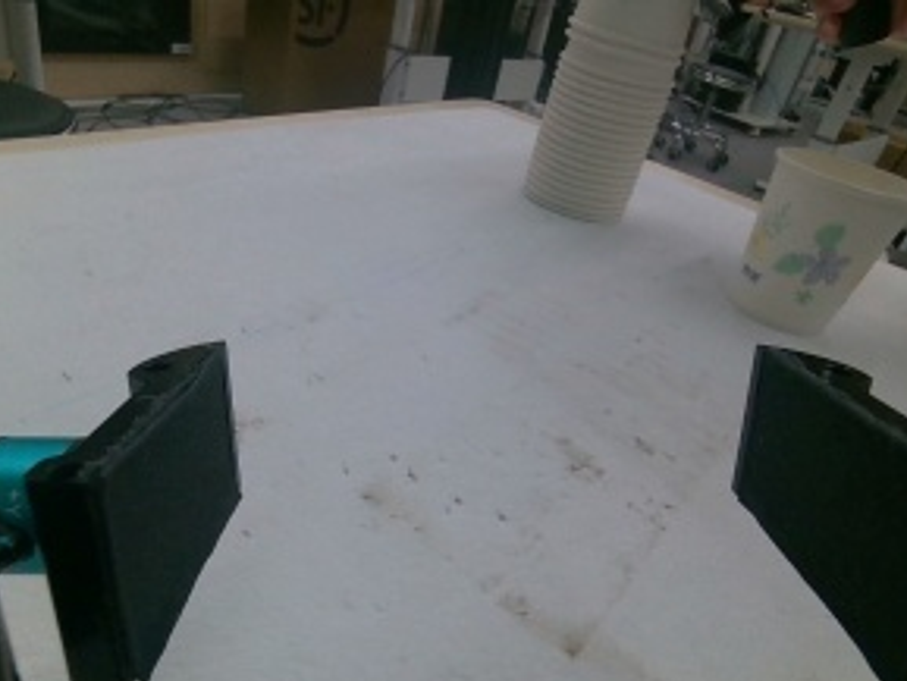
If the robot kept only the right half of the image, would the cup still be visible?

yes

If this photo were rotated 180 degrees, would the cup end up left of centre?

yes

